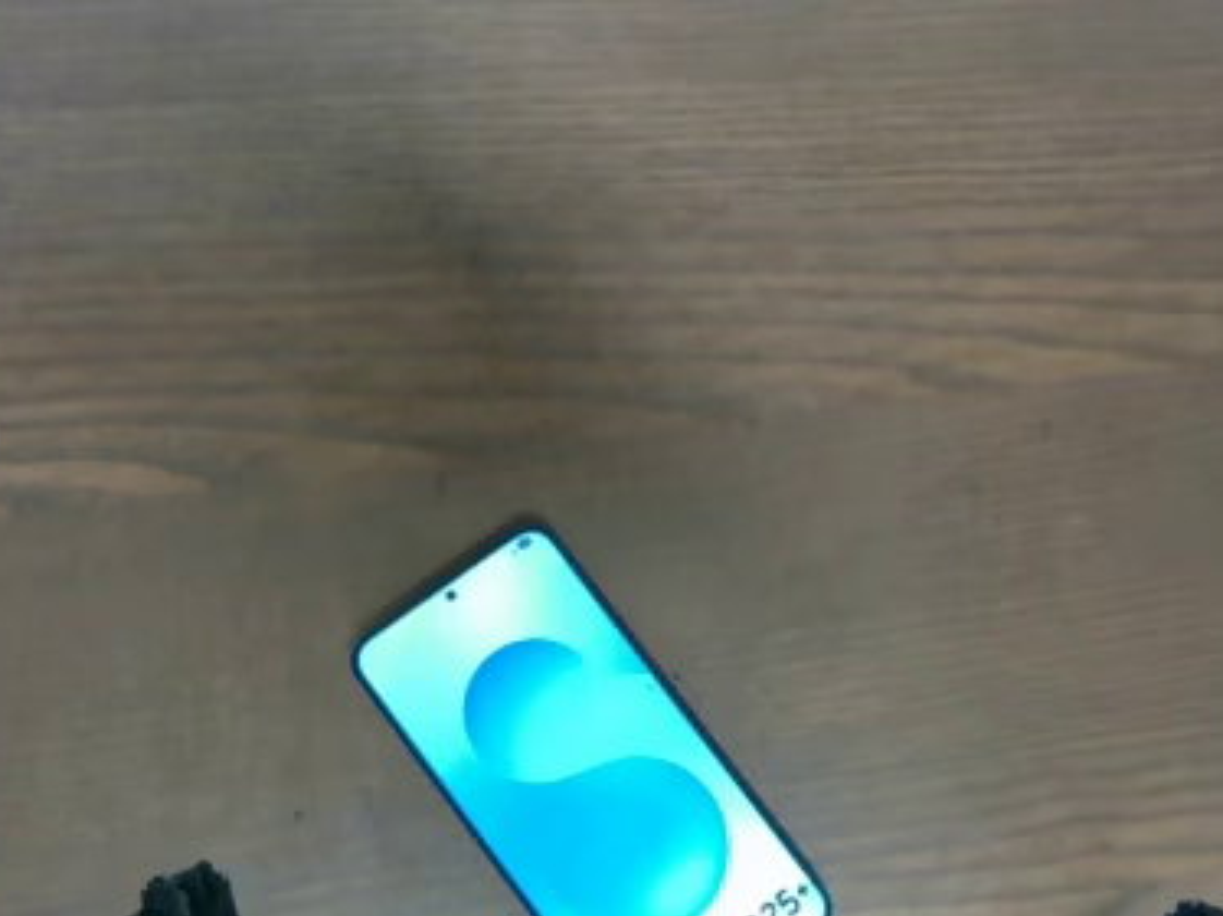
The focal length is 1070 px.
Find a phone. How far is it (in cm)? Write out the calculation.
Position in the image: (662, 878)
Edge pixels: (495, 862), (690, 714)
Span in pixels = √((690 − 495)² + (862 − 714)²) = 245 px
Real span ≈ 7.4 cm
Depth = focal length × real span / span in pixels = 1070 × 7.4 / 245 = 32.3 cm
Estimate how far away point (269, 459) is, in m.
0.341
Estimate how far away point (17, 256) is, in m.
0.344
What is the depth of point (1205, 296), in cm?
40.7
